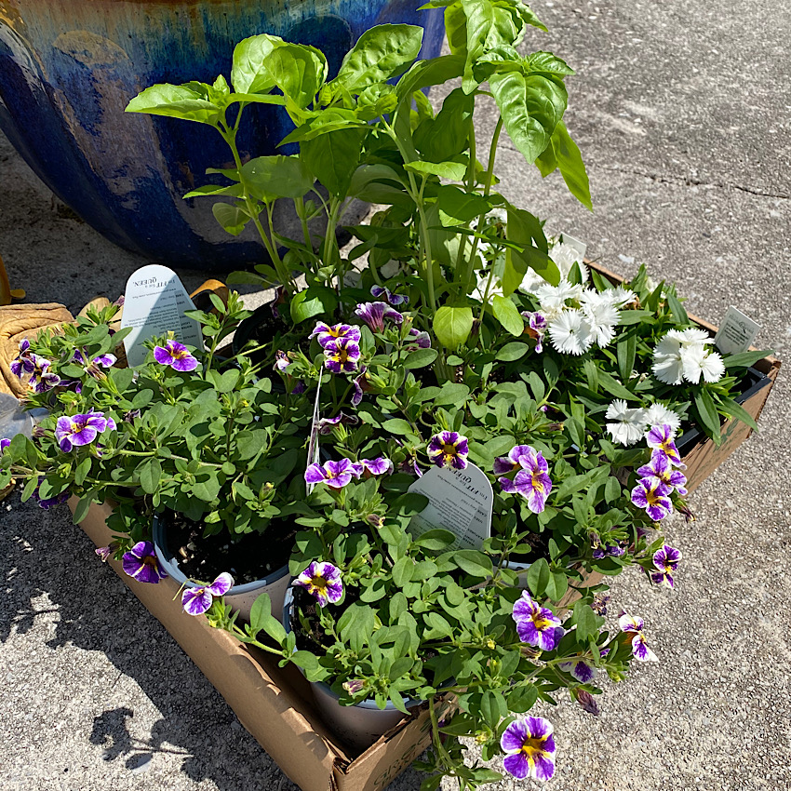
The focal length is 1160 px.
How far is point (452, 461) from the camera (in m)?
0.709
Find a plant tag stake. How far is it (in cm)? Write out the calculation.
Location: (314, 435)
Edges: (309, 493), (319, 373)
Apparent size = sqrt((319 - 309)^2 + (493 - 373)^2) = 120 px
True size: about 7.5 cm
Depth = focal length * true size / apparent size = 1160 * 7.5 / 120 = 72.5 cm
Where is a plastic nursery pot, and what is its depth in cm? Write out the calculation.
Location: (355, 716)
Edges: (283, 606), (378, 738)
Apparent size = sqrt((378 - 283)^2 + (738 - 606)^2) = 163 px
True size: about 10.5 cm
Depth = focal length * true size / apparent size = 1160 * 10.5 / 163 = 74.7 cm
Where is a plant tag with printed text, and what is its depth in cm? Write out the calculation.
Location: (455, 505)
Edges: (423, 475), (489, 535)
Apparent size = sqrt((489 - 423)^2 + (535 - 475)^2) = 89 px
True size: about 5.7 cm
Depth = focal length * true size / apparent size = 1160 * 5.7 / 89 = 74.3 cm
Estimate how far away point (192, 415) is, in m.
0.763
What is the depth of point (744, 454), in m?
1.042
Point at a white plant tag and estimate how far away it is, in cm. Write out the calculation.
Location: (156, 311)
Edges: (141, 364), (158, 264)
Apparent size = sqrt((158 - 141)^2 + (364 - 264)^2) = 101 px
True size: about 7.4 cm
Depth = focal length * true size / apparent size = 1160 * 7.4 / 101 = 85.0 cm
